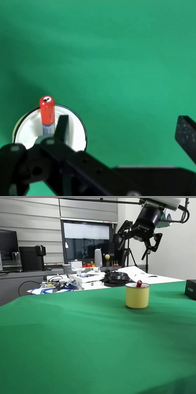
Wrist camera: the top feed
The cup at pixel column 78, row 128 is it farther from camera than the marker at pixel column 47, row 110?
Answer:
Yep.
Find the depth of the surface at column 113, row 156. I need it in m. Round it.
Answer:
0.38 m from the camera.
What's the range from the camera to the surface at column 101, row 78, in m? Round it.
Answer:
I'd say 0.38 m.
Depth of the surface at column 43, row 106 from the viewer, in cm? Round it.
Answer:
23 cm or so.
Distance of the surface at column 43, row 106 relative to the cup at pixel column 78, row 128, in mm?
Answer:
64 mm or so.
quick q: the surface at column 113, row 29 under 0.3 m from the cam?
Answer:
Nope.
